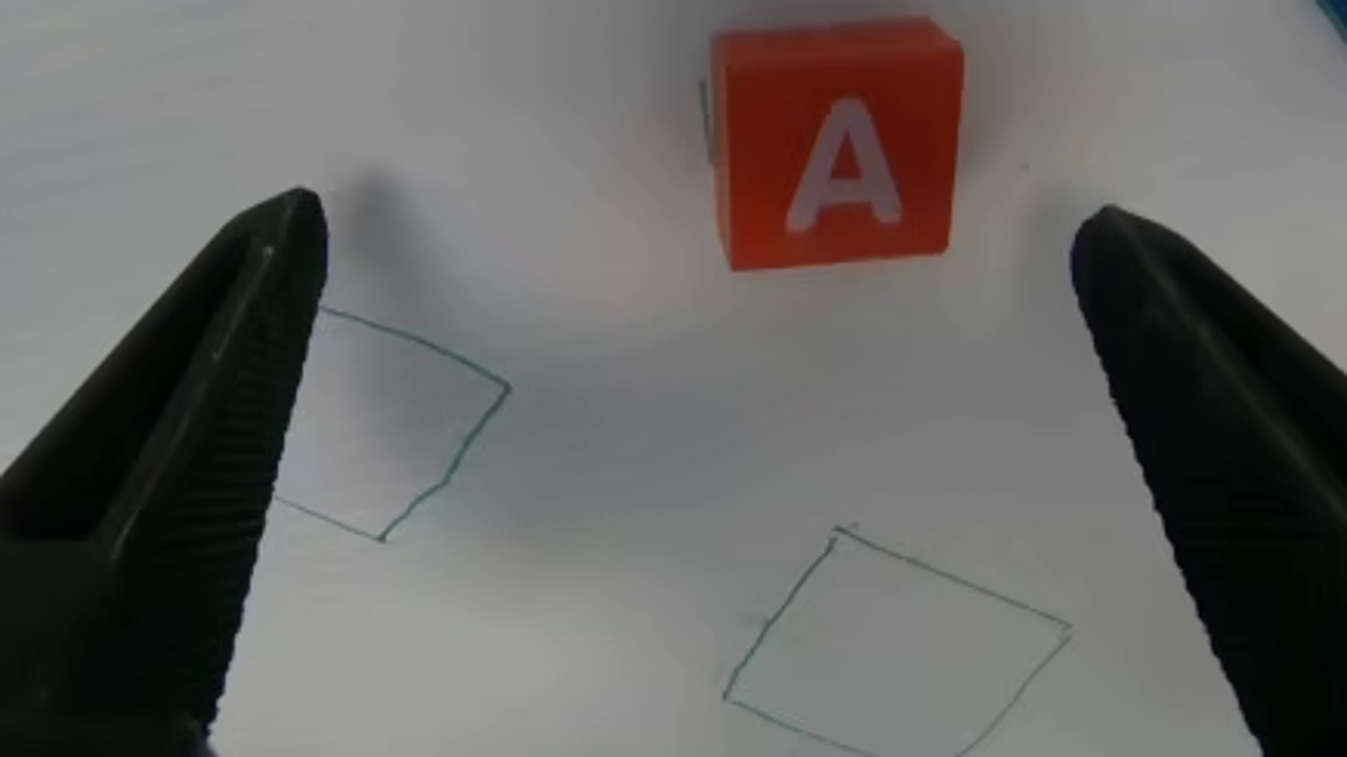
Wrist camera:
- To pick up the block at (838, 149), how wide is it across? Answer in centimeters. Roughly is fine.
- 3 centimeters
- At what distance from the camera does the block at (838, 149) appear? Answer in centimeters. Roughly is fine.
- 12 centimeters
